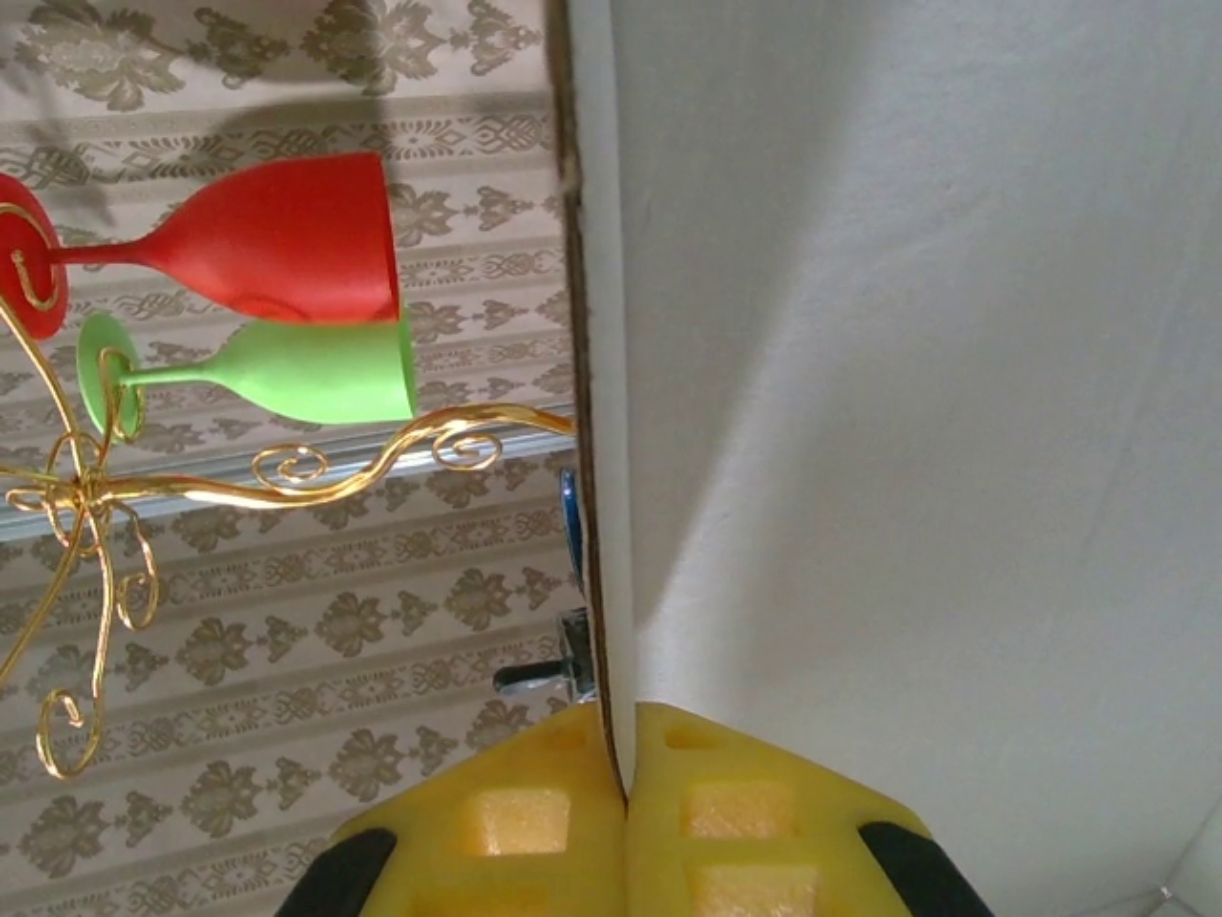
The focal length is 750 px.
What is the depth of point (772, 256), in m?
0.080
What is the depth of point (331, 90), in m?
0.421
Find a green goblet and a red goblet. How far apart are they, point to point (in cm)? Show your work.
Green goblet: at (312, 373), depth ≈ 41.2 cm
Red goblet: at (287, 239), depth ≈ 33.9 cm
Difference across the image ≈ 5.6 cm
Depth difference = 41.2 - 33.9 = 7.3 cm
Straight-line distance = √(difference across the image² + depth difference²) = √(5.6² + 7.3²) = 9.2 cm
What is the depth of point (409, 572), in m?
0.811
